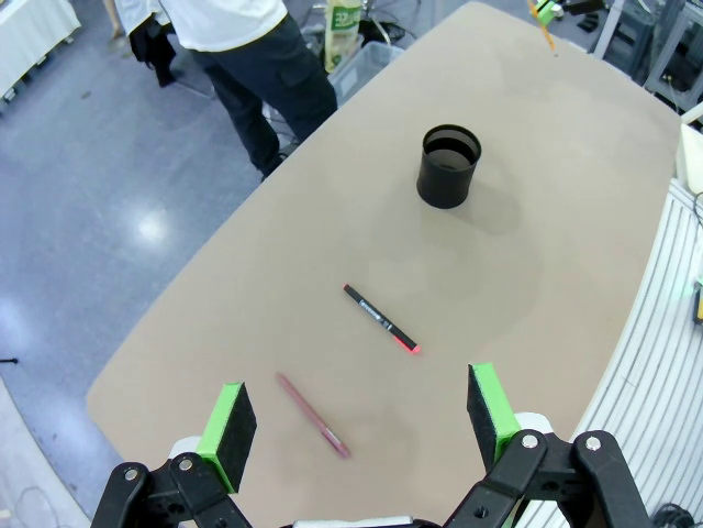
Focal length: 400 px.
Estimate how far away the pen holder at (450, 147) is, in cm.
54.8
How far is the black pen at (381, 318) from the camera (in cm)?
55.1
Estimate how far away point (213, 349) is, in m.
0.534
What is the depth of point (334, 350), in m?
0.526
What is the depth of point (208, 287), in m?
0.571
